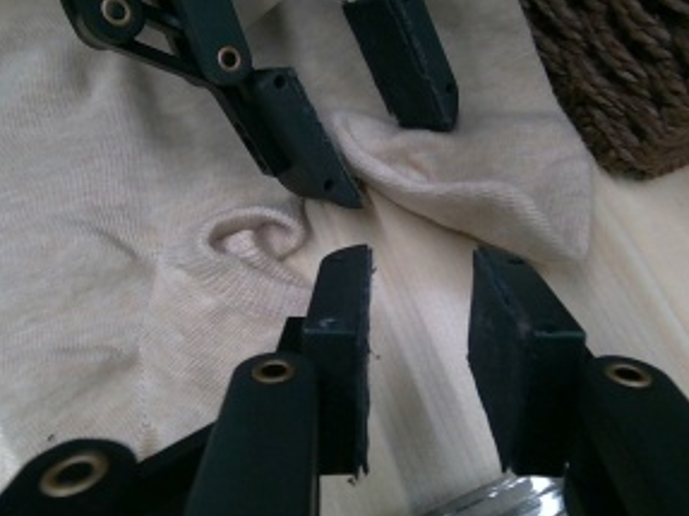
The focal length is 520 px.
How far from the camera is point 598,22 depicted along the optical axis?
140 millimetres

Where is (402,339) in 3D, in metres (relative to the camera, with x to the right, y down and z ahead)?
(0.015, 0.021, 0.136)

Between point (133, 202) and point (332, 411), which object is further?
point (133, 202)

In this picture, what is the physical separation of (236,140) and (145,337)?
0.064m

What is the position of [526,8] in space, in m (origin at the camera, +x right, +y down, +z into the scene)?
(0.059, -0.081, 0.164)

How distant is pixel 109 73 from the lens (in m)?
0.170

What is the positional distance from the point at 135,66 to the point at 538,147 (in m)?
0.129

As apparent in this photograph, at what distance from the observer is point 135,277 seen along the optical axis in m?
0.142

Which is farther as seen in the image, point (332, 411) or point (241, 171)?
point (241, 171)

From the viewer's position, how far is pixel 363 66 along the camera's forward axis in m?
0.164

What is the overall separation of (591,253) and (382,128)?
2.79 inches

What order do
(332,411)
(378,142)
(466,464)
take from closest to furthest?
(332,411) → (466,464) → (378,142)

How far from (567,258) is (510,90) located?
0.063 meters

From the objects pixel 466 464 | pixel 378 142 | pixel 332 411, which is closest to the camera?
pixel 332 411

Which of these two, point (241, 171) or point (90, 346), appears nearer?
point (90, 346)

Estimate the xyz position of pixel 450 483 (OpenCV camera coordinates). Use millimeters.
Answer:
(25, 53, 122)

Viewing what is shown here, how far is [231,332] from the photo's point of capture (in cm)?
13.6

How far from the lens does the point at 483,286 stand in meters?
0.083

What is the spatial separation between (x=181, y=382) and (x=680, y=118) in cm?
14.1

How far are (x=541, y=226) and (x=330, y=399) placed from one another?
0.070 meters

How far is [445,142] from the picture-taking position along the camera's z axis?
0.143 m

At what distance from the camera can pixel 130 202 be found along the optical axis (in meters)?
0.151

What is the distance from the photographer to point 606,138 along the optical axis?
15.1 centimetres
